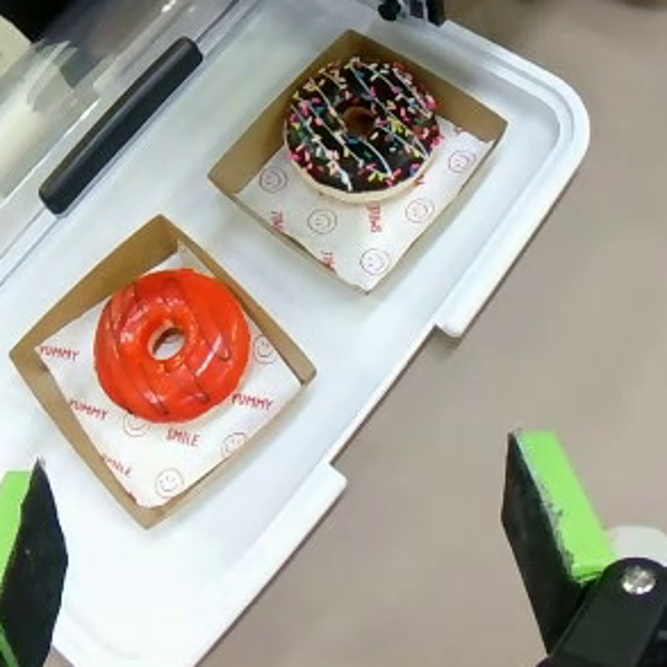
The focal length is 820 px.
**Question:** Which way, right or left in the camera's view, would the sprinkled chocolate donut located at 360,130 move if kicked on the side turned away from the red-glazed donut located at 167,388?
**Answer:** left

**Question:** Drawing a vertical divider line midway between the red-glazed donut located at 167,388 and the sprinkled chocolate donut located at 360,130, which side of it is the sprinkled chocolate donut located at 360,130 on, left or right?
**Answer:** right

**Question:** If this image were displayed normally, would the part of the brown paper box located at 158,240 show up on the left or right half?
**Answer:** left

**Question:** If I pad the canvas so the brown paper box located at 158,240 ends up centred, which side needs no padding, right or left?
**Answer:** right

